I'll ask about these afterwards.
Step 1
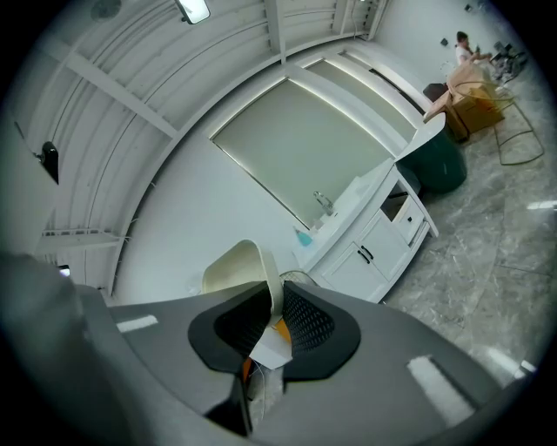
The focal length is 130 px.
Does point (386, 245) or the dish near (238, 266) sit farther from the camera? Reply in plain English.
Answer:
Ranking point (386, 245) and the dish near (238, 266) by depth, the farther comes out as point (386, 245).
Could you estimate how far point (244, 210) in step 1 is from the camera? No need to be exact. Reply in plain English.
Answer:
The camera's distance to point (244, 210) in step 1 comes out to 129 cm.
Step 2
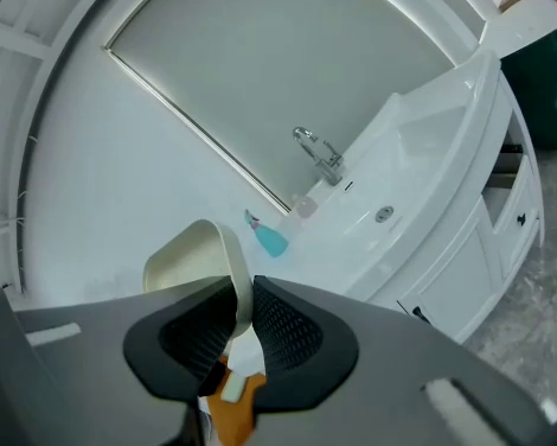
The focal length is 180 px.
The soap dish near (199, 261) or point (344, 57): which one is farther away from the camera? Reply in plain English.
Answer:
In terms of distance to the camera, between the soap dish near (199, 261) and point (344, 57) the larger belongs to point (344, 57).
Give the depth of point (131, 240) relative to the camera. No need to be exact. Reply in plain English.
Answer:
In camera coordinates, point (131, 240) has a depth of 82 cm.
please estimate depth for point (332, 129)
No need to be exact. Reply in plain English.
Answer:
The distance from the camera to point (332, 129) is 81 cm.
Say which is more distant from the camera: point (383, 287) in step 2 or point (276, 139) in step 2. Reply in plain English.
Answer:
Of point (383, 287) in step 2 and point (276, 139) in step 2, the one farther from the camera is point (276, 139) in step 2.
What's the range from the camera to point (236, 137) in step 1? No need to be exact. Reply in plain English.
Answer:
Point (236, 137) in step 1 sits 148 cm from the camera.
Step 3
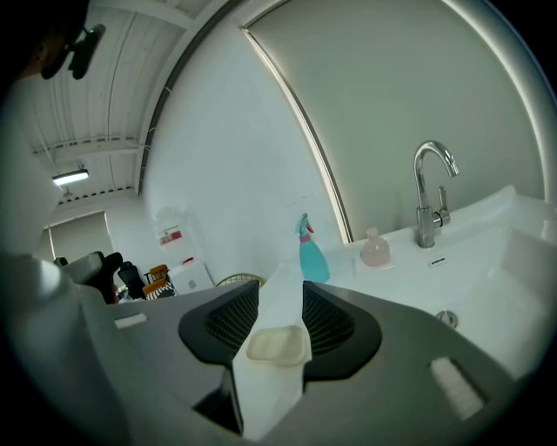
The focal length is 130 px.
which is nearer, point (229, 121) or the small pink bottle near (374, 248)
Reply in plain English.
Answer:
Measured from the camera, the closer of point (229, 121) and the small pink bottle near (374, 248) is the small pink bottle near (374, 248).
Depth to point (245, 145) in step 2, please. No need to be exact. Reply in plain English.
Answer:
The depth of point (245, 145) in step 2 is 82 cm.
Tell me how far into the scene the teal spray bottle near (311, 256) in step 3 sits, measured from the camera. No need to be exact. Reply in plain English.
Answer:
The teal spray bottle near (311, 256) in step 3 is at a depth of 36 cm.
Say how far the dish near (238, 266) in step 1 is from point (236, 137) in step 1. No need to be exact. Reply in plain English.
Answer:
distance from the dish near (238, 266) in step 1 to point (236, 137) in step 1 is roughly 181 cm
